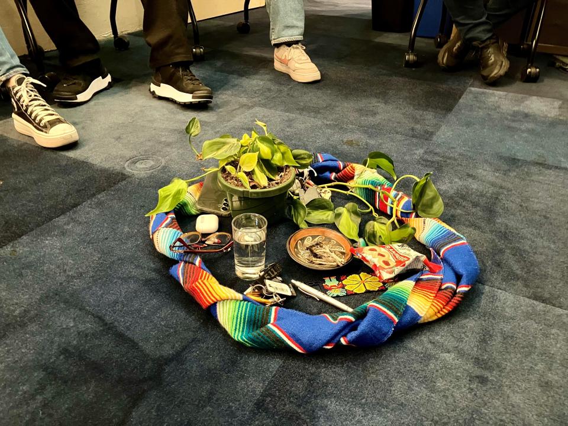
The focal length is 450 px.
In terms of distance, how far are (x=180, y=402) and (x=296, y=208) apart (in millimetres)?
463

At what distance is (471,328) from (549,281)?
9.2 inches

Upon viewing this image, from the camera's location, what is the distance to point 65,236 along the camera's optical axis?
0.99 meters

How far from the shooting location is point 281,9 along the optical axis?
1922 millimetres

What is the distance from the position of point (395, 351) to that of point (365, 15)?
9.79 feet

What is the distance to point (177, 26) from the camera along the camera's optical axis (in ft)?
5.45

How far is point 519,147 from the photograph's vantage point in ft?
4.63

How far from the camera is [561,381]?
0.67 m

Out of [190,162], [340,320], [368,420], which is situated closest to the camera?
[368,420]

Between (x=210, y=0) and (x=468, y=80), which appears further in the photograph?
(x=210, y=0)

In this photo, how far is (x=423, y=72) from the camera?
207 centimetres

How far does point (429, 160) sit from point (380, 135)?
0.21 metres

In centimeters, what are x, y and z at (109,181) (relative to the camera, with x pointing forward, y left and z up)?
(120, 47, 8)

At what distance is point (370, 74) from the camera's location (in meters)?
2.06

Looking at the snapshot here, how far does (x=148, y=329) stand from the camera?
2.49 feet

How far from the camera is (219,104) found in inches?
67.8

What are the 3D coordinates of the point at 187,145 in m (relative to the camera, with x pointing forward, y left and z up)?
(1.40, 0.30, 0.21)

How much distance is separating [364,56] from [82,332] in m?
2.01

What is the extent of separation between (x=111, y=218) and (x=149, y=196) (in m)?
0.12

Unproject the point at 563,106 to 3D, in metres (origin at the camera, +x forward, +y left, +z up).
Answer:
(1.70, -1.06, 0.40)

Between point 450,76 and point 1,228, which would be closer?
point 1,228

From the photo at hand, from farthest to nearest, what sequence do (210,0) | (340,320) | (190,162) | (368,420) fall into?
(210,0) → (190,162) → (340,320) → (368,420)
